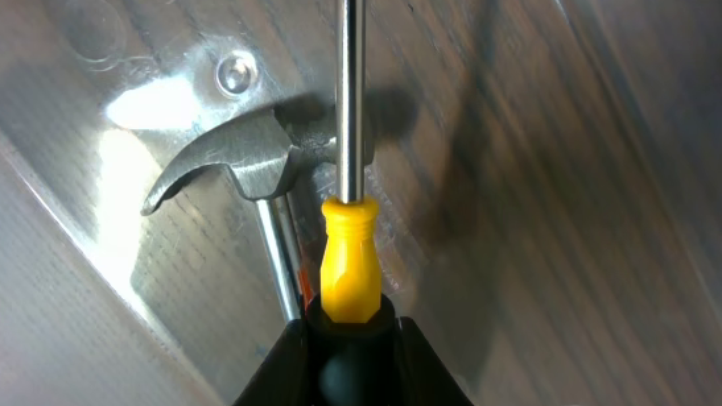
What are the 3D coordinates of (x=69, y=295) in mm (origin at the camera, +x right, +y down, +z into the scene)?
(-104, 33, 148)

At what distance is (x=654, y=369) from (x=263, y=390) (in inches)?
5.12

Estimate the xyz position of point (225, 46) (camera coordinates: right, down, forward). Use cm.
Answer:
(-3.7, -4.3, 11.5)

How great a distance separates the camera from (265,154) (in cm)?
11.0

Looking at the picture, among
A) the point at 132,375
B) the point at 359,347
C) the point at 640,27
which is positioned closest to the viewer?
the point at 359,347

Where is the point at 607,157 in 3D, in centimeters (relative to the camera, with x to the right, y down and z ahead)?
(6.6, -1.2, 11.6)

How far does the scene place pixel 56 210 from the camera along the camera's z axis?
0.450 ft

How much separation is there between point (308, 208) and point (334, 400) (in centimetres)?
5.9

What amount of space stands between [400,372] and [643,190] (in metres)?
0.090

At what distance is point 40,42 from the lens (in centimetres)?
11.9

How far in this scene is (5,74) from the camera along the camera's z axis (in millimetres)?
123

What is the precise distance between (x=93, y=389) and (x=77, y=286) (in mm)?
45

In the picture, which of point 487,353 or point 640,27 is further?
point 487,353

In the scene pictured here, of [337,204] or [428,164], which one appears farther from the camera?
[428,164]

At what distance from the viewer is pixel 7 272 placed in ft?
0.483

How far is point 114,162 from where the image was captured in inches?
5.10

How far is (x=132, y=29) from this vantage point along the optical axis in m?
0.116

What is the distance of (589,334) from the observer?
0.134 metres

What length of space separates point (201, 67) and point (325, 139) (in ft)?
0.139

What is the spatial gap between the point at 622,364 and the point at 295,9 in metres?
0.144

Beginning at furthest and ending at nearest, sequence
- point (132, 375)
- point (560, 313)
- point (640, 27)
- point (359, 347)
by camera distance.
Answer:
point (132, 375) > point (560, 313) > point (640, 27) > point (359, 347)

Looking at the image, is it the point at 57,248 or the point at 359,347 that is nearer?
the point at 359,347

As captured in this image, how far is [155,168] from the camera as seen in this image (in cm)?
12.9
